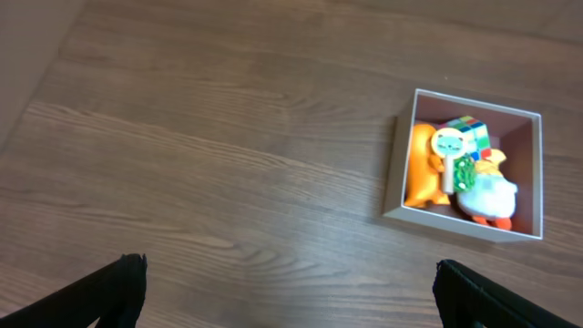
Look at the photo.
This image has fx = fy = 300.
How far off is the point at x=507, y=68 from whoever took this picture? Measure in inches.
Around 23 in.
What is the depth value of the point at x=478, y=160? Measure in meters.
The depth is 0.46 m.
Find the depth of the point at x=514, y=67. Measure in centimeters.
It's roughly 58 cm from the lens.
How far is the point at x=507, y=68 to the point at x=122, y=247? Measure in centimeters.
Roughly 78 cm.
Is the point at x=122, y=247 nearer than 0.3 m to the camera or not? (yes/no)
No
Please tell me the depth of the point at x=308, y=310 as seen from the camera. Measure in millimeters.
I'd say 449 mm.
